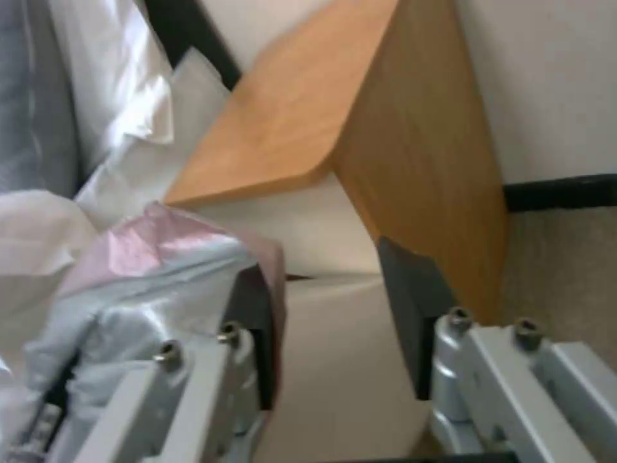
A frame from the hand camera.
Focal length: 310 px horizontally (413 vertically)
1. the surface at column 417, row 36 or the wooden table at column 334, row 122 nearer to camera
wooden table at column 334, row 122
2. Please tell me the depth of the surface at column 58, row 187 as seen from the camera. I need it in centimeters. Just the number.
58.8
3. Please report the distance between the lens and the surface at column 314, row 26. I need it in centimeters. Just the number.
51.6
4. How far off is the surface at column 360, row 218 from whoever took this picture? I need it in centimeters. Just the number.
31.9
5. Which is the more faraway one, the surface at column 217, row 106 or the surface at column 309, row 65?
surface at column 217, row 106
6. How far is the surface at column 360, row 218 to the wooden table at column 334, row 122? I need it in centimeters. Just the number.
7.8
7. How far away does the surface at column 282, row 235 sit from the point where this was shot? I need it in centimeters. Just the number.
42.0
8. Give an estimate of the distance between the surface at column 309, row 65 and the surface at column 417, row 36. I need it in centimeters. Just the number.
13.9
